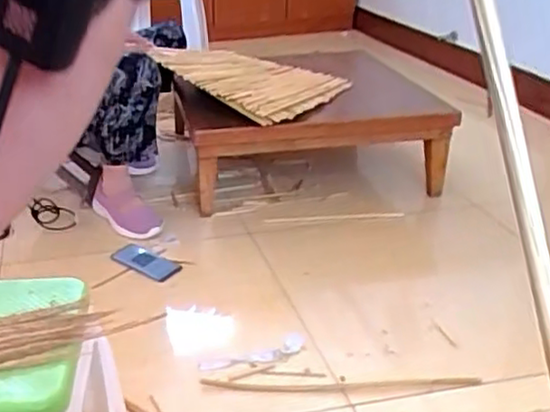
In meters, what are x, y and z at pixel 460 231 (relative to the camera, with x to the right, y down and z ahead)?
(0.449, 0.062, 1.728)

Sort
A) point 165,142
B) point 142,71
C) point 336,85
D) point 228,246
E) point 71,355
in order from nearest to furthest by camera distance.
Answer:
1. point 71,355
2. point 142,71
3. point 228,246
4. point 336,85
5. point 165,142

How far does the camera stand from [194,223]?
5.696 feet

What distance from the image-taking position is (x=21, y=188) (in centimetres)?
27.8

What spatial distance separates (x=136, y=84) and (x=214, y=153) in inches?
13.78

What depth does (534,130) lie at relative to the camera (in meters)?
2.27

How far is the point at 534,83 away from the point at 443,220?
28.15 inches

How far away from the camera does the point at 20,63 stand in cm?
21.6

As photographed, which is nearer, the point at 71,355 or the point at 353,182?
the point at 71,355

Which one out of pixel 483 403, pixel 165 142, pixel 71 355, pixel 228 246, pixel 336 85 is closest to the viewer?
pixel 71 355

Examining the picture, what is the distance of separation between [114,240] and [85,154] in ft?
1.16

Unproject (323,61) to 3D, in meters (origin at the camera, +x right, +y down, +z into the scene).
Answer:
(0.168, -0.517, 2.429)

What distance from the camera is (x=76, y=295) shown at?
0.83 metres

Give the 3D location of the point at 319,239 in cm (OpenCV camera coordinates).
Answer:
(10.6, 8.3, 167.8)

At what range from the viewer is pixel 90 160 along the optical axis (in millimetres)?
1900

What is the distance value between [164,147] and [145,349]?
1.21 metres

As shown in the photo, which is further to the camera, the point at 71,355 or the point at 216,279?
the point at 216,279

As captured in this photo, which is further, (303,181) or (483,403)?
(303,181)

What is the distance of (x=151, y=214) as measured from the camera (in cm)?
173.4

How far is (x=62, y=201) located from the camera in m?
1.78

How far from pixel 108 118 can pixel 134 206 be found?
1.125ft

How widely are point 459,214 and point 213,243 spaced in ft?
2.04

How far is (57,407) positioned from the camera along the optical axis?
65.6cm
